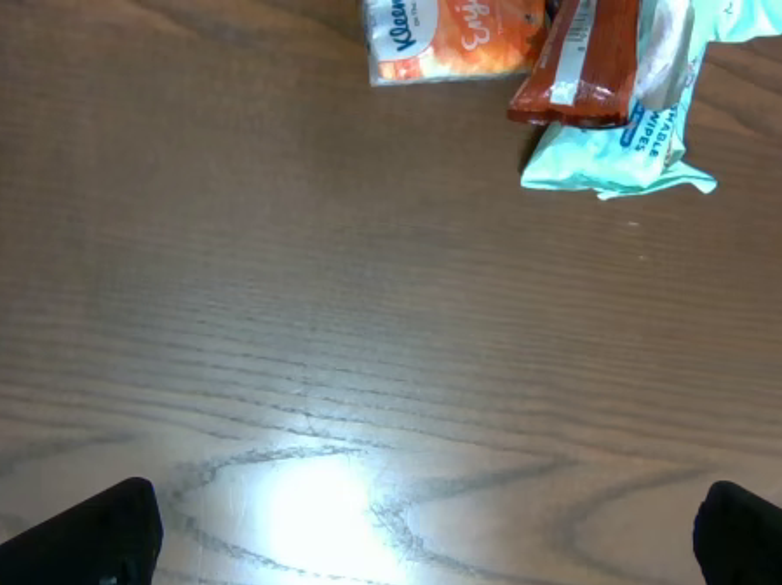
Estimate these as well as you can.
Along the approach vector, what's the offset from the TCP to the orange wrapper near (441,40) in meters?
=> 0.175 m.
Please give the horizontal and the vertical move that line up the jaws with the orange wrapper near (441,40). Measure in meters.
=> Roughly 0.007 m to the right and 0.071 m up.
